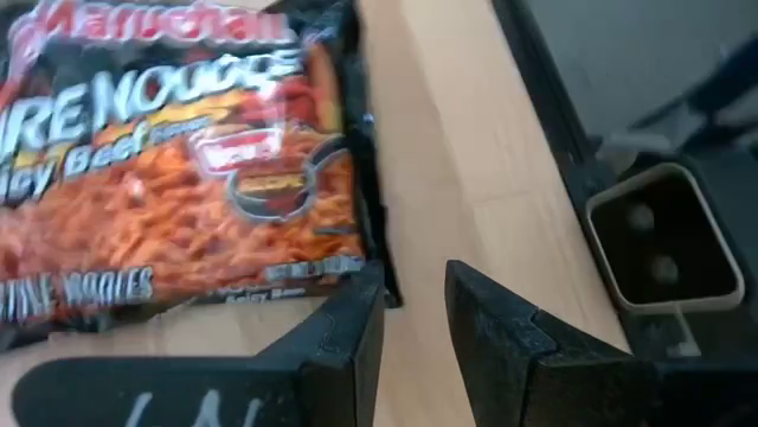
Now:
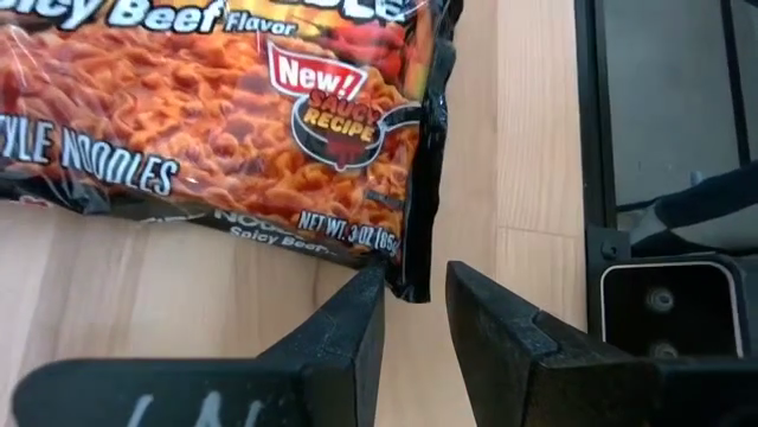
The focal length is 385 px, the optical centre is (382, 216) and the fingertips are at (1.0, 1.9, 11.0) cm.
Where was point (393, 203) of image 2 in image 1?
[345, 228]
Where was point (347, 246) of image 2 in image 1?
[317, 280]
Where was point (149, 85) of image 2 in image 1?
[111, 213]
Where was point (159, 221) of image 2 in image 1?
[164, 314]
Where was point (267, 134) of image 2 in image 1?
[213, 215]
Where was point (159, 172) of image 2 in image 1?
[139, 279]
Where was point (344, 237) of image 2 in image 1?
[311, 274]
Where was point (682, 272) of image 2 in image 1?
[650, 184]
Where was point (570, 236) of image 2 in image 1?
[546, 185]
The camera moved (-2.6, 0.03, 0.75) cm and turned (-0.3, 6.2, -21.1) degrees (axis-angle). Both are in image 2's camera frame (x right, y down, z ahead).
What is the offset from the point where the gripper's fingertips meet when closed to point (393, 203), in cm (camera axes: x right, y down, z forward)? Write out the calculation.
Same point in image 1: (345, 228)
Lens distortion: small
With the camera's turn undone = (345, 228) rotated by (0.3, -6.2, 21.1) degrees = (302, 204)
Disparity in x = 302 − 393 = -91 px
Pixels from centre = 302 − 382 = -80 px
Depth = (focal length × move right − pixels from centre × move ahead) / disparity = (385 × (-2.6) − (-80) × 0.75) / (-91) = (-1001 − (-60)) / (-91) = -941 / (-91) = 10.3 cm
Right of the camera = (x − centre x) × depth / focal length = (393 − 382) × 10.3 / 385 = 0.3 cm
Down from the camera = (y − centre y) × depth / focal length = (203 − 216) × 10.3 / 385 = -0.3 cm
From the fingertips = (right, down, depth) − fingertips = (0.3, -0.3, 10.3) − (1.0, 1.9, 11.0) = (-0.7, -2.2, -0.7) cm
Would closing now pinch that exact spot? no
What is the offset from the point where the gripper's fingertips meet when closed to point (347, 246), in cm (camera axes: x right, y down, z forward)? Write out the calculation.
Same point in image 1: (317, 280)
Lens distortion: small
With the camera's turn undone = (317, 280) rotated by (0.3, -6.2, 21.1) degrees = (255, 244)
Disparity in x = 255 − 347 = -92 px
Pixels from centre = 255 − 382 = -127 px
Depth = (focal length × move right − pixels from centre × move ahead) / disparity = (385 × (-2.6) − (-127) × 0.75) / (-92) = (-1001 − (-95.25)) / (-92) = -905.75 / (-92) = 9.8 cm
Right of the camera = (x − centre x) × depth / focal length = (347 − 382) × 9.8 / 385 = -0.9 cm
Down from the camera = (y − centre y) × depth / focal length = (246 − 216) × 9.8 / 385 = 0.8 cm
From the fingertips = (right, down, depth) − fingertips = (-0.9, 0.8, 9.8) − (1.0, 1.9, 11.0) = (-1.9, -1.1, -1.2) cm
Would closing now pinch that exact spot? maybe
